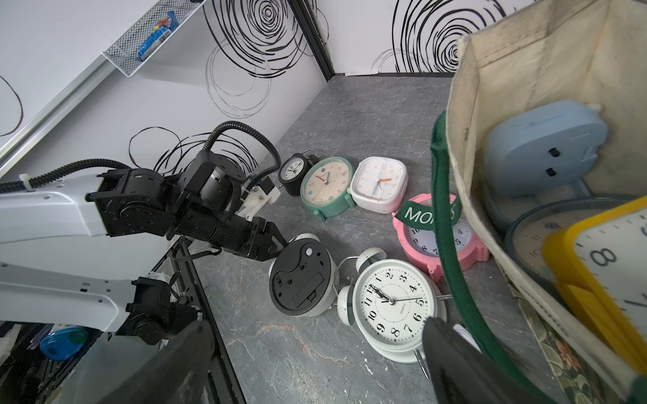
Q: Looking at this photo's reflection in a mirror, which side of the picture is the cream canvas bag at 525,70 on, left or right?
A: left
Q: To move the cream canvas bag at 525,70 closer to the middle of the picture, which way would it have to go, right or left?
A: left
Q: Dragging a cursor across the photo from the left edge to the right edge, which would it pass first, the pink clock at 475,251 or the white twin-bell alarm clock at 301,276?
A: the white twin-bell alarm clock
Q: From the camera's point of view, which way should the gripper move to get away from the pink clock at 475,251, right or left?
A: left
